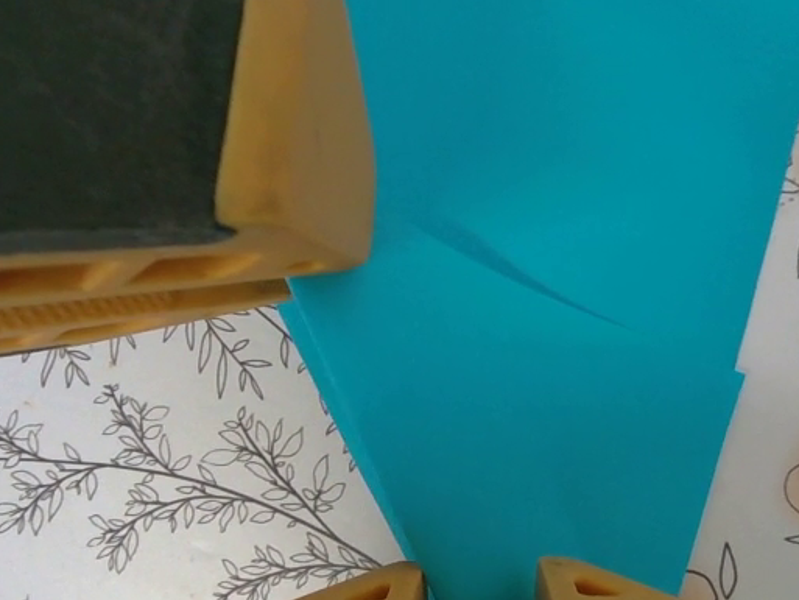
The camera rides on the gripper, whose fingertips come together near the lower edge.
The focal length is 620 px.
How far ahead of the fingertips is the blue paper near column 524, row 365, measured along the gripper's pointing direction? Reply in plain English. Along the gripper's pointing direction, the blue paper near column 524, row 365 lies ahead of the fingertips by 1.1 inches.
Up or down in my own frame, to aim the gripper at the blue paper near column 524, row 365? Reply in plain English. In the gripper's frame, pointing straight at the blue paper near column 524, row 365 requires the gripper to move up.
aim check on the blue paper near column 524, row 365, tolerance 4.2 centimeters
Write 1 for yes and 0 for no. 1
